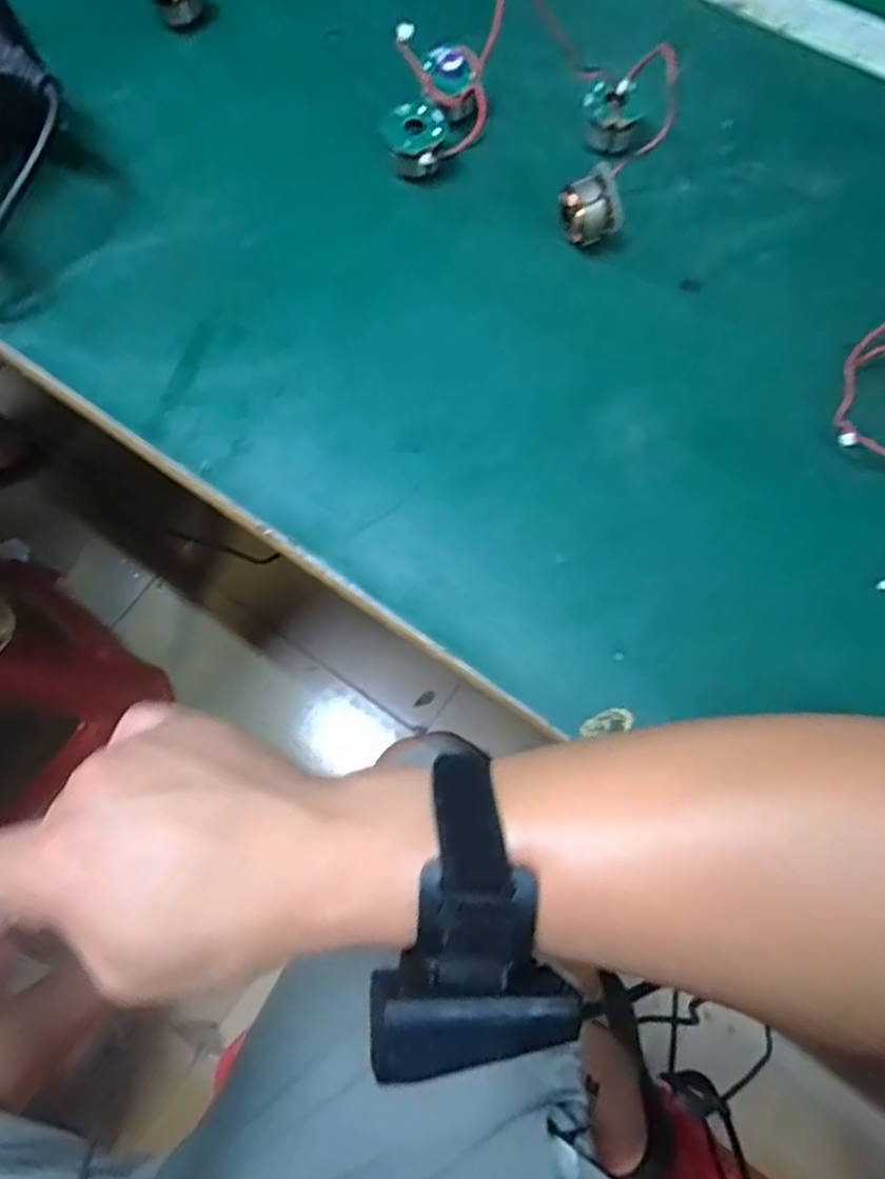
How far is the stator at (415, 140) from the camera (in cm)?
35.6
